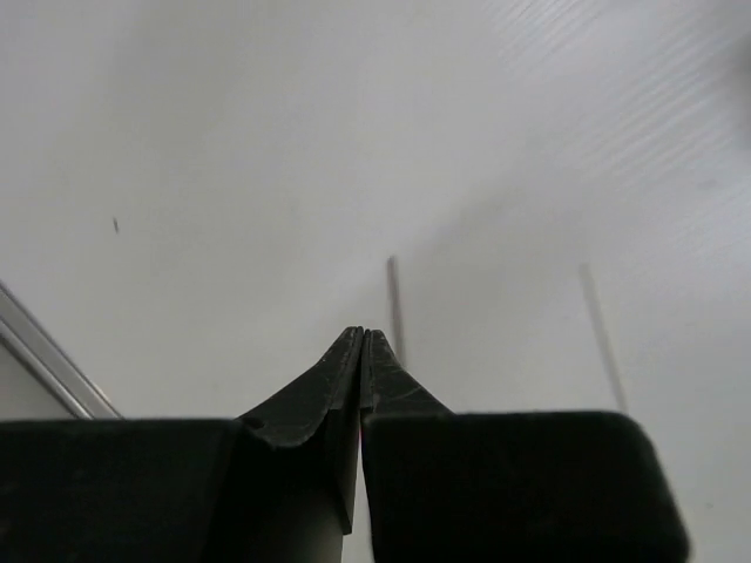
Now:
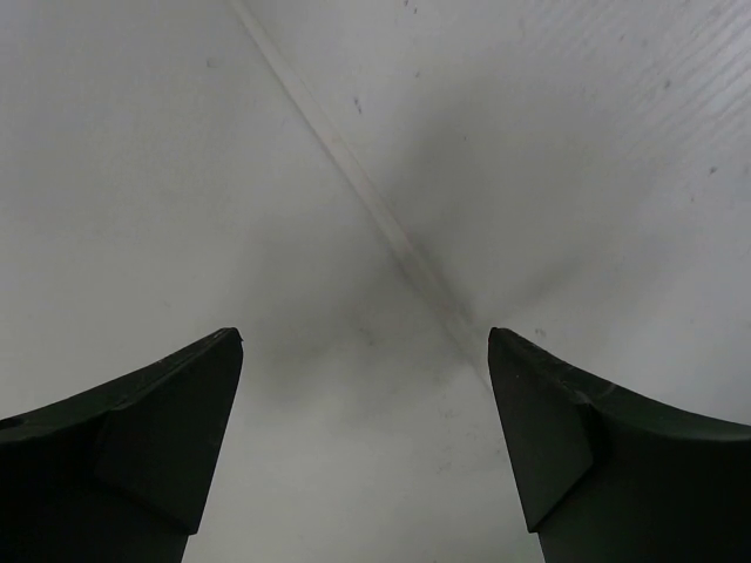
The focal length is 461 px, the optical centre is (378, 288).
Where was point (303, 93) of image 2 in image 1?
[616, 346]
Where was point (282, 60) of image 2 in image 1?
[611, 328]
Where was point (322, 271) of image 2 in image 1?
hidden
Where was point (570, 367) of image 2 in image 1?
on the gripper
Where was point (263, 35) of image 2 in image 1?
[606, 315]
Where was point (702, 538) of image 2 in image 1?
on the gripper
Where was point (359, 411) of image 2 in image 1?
hidden
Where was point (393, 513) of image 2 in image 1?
out of view
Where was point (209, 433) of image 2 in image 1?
on the gripper
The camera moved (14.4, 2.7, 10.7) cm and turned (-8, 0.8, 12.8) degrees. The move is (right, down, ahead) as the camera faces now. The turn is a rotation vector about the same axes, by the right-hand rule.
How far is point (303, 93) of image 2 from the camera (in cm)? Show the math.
Match in image 1: (616, 346)
Lens distortion: small
Without the rotation = (616, 346) rotated by (8, -0.8, -12.8) degrees = (608, 229)
Parallax in x = 608 - 303 = 305 px
Pixels from centre = 608 - 378 = 230 px
Depth = (focal length × move right - pixels from centre × move ahead) / parallax = (461 × 14.4 - 230 × 10.7) / 305 = (6638.4 - 2461) / 305 = 4177.4 / 305 = 13.7 cm
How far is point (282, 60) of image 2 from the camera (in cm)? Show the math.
Match in image 1: (611, 328)
Lens distortion: small
Without the rotation = (611, 328) rotated by (8, -0.8, -12.8) degrees = (600, 212)
Parallax in x = 600 - 282 = 318 px
Pixels from centre = 600 - 378 = 222 px
Depth = (focal length × move right - pixels from centre × move ahead) / parallax = (461 × 14.4 - 222 × 10.7) / 318 = (6638.4 - 2375.4) / 318 = 4263 / 318 = 13.4 cm
